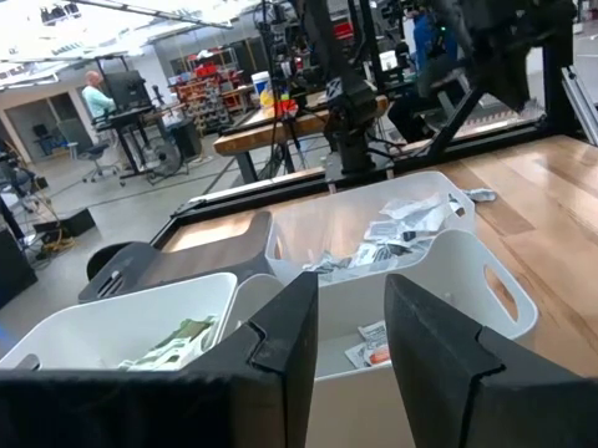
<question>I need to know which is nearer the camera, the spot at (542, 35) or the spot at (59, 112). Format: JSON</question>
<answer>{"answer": "spot at (542, 35)"}</answer>
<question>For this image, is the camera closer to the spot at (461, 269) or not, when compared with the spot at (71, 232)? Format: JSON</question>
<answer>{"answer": true}</answer>
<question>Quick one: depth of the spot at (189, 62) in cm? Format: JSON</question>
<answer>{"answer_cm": 441}</answer>
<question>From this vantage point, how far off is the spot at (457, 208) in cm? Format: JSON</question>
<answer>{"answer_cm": 52}</answer>
